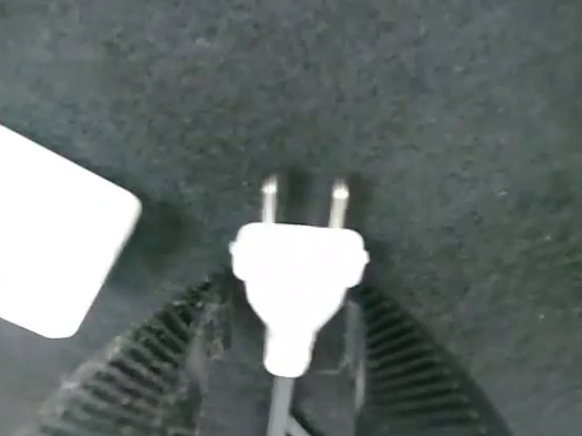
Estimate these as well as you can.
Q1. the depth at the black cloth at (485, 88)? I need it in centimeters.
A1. 9.6 cm

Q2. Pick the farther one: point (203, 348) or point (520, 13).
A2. point (203, 348)

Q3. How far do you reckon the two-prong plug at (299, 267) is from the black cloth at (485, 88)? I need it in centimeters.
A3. 4.8 cm

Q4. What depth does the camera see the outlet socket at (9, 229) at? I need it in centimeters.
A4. 11.0 cm

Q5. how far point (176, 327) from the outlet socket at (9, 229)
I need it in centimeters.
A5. 4.0 cm

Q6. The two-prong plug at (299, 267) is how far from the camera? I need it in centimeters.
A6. 10.9 cm

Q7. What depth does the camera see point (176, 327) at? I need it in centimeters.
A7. 10.8 cm

